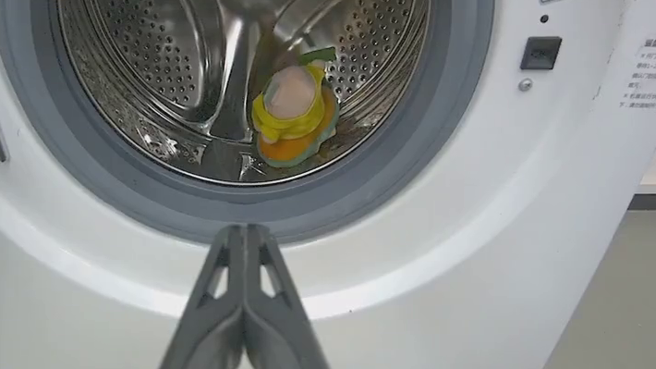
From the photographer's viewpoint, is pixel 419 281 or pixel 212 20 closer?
pixel 419 281

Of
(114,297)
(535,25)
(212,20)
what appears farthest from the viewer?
(212,20)

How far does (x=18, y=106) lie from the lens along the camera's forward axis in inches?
12.37

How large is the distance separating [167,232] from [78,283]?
0.097 metres

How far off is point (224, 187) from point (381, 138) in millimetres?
165

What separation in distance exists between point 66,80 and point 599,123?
41.4 cm

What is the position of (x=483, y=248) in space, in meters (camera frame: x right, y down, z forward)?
(0.125, 0.054, 0.394)

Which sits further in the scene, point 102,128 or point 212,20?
point 212,20

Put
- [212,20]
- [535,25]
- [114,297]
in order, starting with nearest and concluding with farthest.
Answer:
[535,25], [114,297], [212,20]

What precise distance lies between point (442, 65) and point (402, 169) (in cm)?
8.2

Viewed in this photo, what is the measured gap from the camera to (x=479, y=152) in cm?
37.2

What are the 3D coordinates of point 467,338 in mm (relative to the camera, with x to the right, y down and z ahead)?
(133, 150, 456)

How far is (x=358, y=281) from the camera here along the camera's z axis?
42.9cm

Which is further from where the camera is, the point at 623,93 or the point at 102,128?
the point at 102,128

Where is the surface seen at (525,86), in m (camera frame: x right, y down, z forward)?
(0.136, -0.068, 0.346)

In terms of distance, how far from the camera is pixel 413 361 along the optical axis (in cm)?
47.0

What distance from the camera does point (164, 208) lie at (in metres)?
0.376

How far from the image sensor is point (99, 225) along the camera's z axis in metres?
0.375

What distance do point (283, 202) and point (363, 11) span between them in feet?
1.231

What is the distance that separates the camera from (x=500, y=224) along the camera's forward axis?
0.387 metres

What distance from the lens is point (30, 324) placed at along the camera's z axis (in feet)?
1.325

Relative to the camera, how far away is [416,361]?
0.470 meters

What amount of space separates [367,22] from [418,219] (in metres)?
0.386
